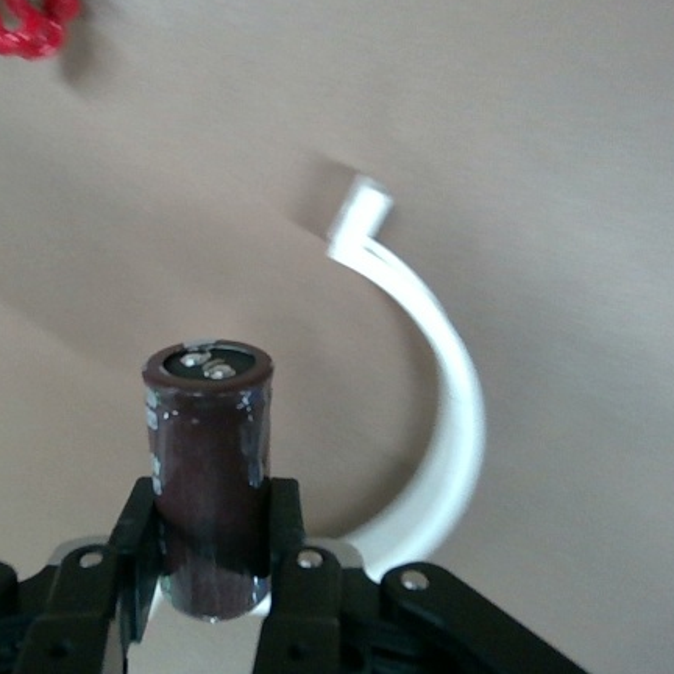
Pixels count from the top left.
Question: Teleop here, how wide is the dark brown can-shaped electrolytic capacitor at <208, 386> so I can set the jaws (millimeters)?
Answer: 27 millimeters.

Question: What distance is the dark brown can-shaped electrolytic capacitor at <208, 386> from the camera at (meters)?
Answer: 0.134 meters.

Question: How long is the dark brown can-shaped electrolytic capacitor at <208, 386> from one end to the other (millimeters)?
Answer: 68 millimeters.

